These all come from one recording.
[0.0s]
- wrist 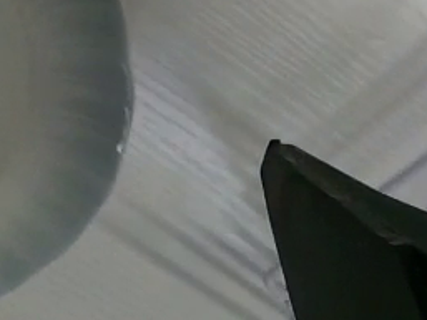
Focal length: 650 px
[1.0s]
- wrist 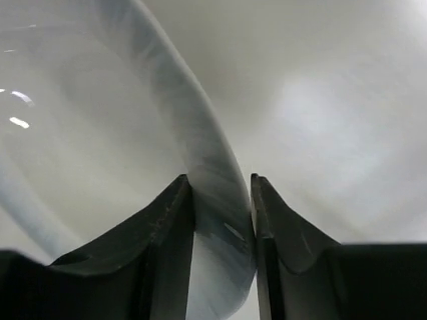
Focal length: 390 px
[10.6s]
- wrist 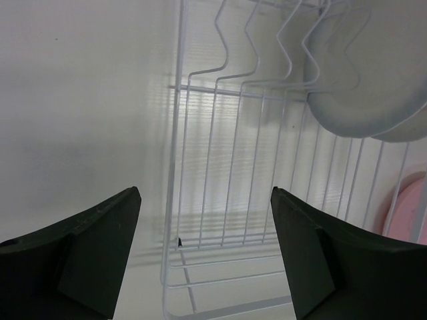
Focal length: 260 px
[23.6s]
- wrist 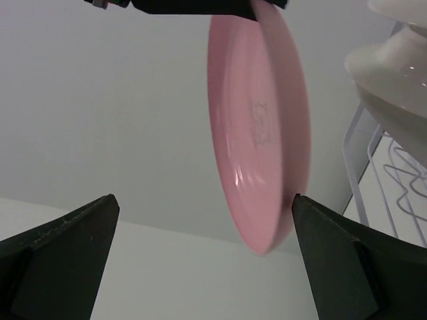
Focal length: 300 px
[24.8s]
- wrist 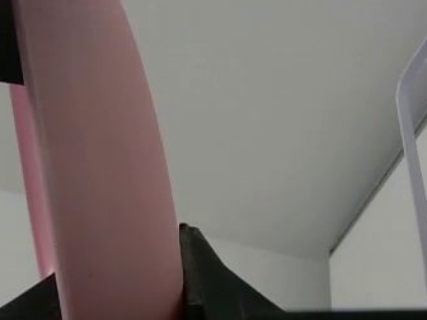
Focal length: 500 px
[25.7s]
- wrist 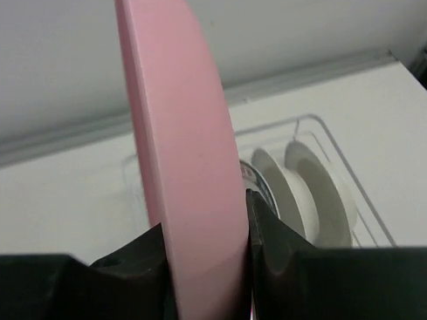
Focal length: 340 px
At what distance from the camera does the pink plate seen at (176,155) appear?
Roughly 3.4 in.
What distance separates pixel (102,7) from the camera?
Roughly 19.3 in.
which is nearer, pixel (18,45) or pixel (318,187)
Pixel (318,187).
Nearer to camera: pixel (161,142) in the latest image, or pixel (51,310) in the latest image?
Pixel (51,310) in the latest image.
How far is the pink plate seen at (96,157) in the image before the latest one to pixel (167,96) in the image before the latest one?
Roughly 25.4 in.
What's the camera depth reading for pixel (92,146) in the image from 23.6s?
Roughly 32.3 in.
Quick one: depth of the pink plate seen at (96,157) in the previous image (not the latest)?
Roughly 3.4 in.
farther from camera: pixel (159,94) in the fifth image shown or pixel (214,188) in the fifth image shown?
Pixel (214,188) in the fifth image shown.
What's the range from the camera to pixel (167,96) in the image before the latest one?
Roughly 28.5 in.
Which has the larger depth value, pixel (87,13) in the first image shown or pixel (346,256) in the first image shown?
Pixel (87,13) in the first image shown.
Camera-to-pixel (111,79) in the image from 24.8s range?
Roughly 3.7 in.
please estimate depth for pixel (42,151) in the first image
Roughly 8.1 in.
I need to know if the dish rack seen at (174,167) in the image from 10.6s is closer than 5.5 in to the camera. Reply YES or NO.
NO.
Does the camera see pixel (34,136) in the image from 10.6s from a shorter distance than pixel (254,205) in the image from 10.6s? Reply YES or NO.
YES.
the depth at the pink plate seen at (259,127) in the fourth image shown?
Roughly 9.3 in.
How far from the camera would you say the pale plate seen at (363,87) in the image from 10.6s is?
Roughly 10.0 in.
